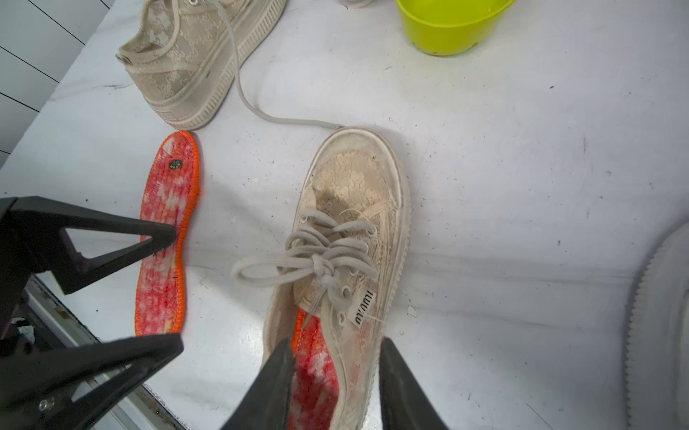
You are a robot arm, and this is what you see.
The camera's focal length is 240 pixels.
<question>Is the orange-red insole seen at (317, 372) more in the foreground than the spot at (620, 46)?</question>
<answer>yes</answer>
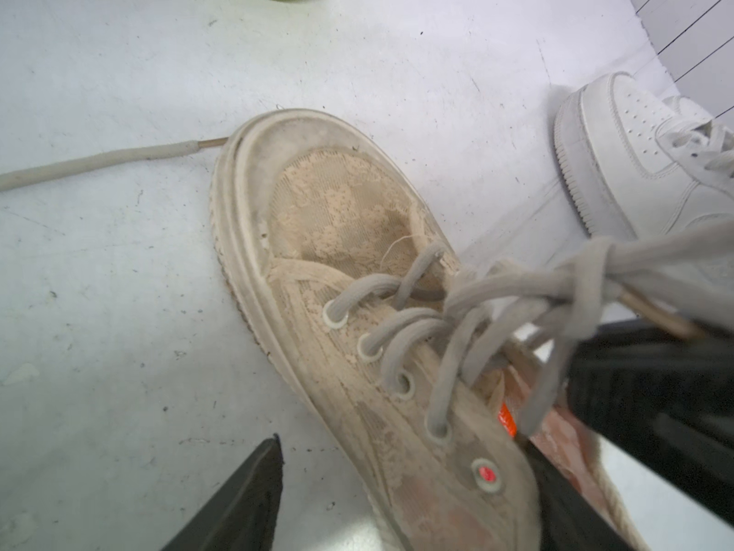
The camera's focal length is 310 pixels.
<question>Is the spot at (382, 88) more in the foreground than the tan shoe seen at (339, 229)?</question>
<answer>no</answer>
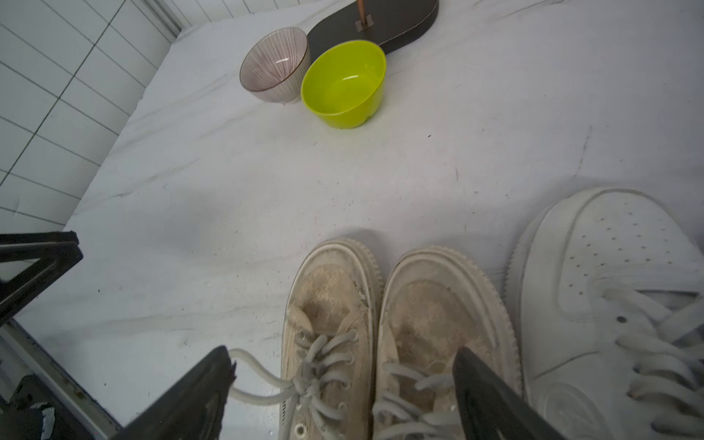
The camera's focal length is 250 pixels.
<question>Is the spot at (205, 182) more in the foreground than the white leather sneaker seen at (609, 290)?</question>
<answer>no</answer>
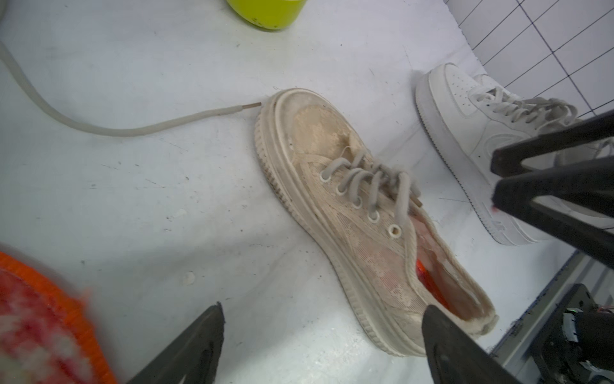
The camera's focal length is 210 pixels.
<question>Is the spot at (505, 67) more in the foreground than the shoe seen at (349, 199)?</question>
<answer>no</answer>
